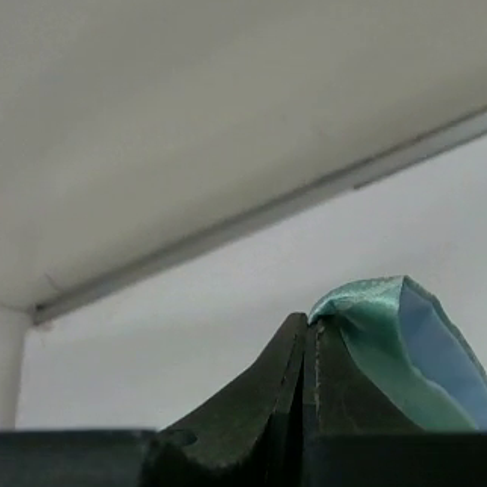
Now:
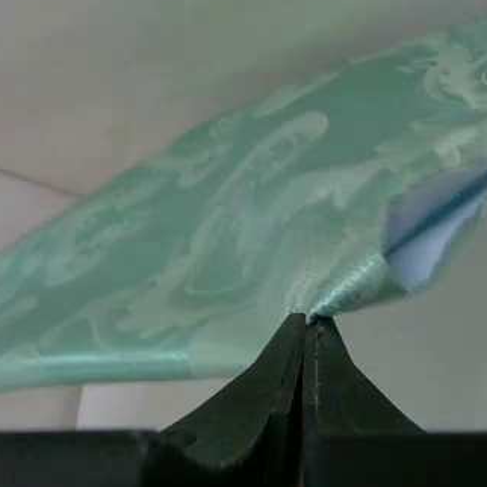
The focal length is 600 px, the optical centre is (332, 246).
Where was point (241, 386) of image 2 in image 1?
on the gripper
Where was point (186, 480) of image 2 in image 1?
on the gripper
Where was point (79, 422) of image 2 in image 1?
out of view
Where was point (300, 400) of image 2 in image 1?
on the gripper
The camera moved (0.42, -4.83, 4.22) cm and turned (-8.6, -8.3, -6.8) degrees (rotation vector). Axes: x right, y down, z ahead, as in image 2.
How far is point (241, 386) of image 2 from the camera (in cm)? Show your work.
Match in image 1: it moves with the camera, so can't triangulate
Depth by eye ≈ 9.6 cm
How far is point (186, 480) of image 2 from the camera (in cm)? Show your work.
Match in image 1: it moves with the camera, so can't triangulate
Depth by eye ≈ 4.1 cm
